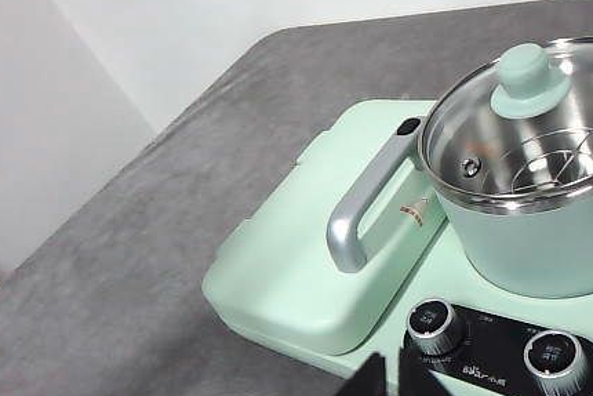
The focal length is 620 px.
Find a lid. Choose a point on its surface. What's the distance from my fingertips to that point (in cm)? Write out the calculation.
Where the fingertips would meet: at (394, 372), depth ~ 12.3 cm
Lid: at (548, 124), depth ~ 38.4 cm
Forward = object depth - fingertip depth = 38.4 - 12.3 = 26.1 cm
Right of the fingertips ~ 9.7 cm
Down from the fingertips ~ -9.0 cm
Straight-line distance = sqrt(forward**2 + right**2 + down**2) = sqrt(26.1**2 + 9.7**2 + (-9.0)**2) = 29.3 cm
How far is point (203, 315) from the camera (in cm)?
61.7
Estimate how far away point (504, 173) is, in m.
0.40
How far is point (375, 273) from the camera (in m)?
0.44
